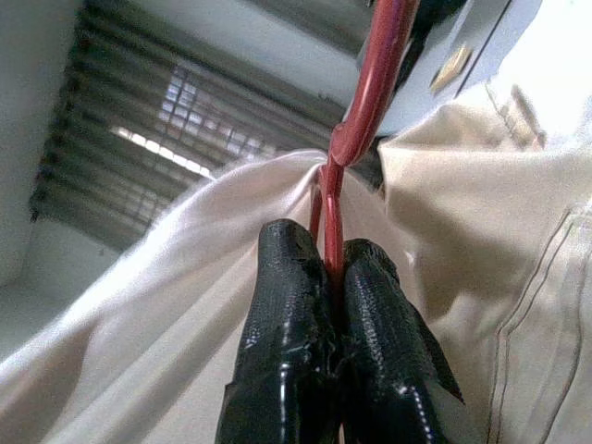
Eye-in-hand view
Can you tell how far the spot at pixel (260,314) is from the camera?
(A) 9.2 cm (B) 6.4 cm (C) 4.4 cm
(B)
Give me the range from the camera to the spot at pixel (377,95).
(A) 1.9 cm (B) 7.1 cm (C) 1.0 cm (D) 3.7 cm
(B)
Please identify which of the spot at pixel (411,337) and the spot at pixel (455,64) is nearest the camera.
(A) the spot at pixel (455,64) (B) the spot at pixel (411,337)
(B)
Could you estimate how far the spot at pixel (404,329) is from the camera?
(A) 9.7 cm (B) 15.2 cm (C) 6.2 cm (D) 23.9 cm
(C)
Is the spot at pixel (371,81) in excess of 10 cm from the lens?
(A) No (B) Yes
(A)
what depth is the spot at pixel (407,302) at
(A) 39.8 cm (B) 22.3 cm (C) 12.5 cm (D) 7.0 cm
(D)
